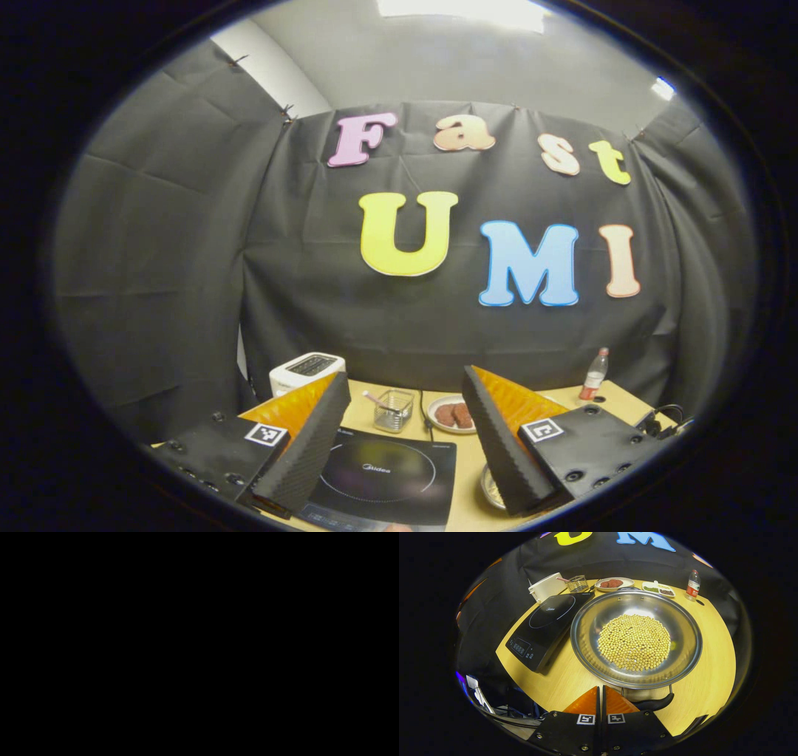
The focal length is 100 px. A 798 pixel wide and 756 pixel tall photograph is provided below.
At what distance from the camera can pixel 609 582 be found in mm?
420

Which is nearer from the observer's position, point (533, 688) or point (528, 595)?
point (533, 688)

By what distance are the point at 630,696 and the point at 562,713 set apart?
5.52 inches

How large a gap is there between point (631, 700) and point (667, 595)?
477 mm

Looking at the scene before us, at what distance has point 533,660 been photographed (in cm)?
19.8

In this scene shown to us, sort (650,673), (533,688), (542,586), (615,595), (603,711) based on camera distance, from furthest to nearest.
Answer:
(542,586) → (615,595) → (533,688) → (650,673) → (603,711)

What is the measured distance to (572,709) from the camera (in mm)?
78

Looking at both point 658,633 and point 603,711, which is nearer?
point 603,711

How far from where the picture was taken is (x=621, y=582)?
0.434 m

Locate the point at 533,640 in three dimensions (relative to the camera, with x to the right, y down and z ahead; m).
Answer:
(-0.183, -0.019, 0.237)

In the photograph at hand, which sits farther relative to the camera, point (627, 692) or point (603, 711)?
point (627, 692)

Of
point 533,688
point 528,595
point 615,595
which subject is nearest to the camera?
point 533,688

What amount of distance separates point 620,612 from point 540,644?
0.239 meters

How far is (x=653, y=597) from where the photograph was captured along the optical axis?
21.9 cm

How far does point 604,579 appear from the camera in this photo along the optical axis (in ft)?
1.531

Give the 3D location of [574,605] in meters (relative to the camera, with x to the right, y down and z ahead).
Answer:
(-0.083, -0.155, 0.297)

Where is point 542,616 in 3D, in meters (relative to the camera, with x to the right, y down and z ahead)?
(-0.204, -0.123, 0.303)

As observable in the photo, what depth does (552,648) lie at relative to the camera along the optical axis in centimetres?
21.9

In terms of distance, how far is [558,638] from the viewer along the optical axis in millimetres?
232

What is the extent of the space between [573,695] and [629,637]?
0.632ft

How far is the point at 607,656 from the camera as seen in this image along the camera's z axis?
0.687 ft

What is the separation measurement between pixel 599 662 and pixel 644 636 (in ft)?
0.413

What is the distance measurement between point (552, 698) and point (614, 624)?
25.8 centimetres
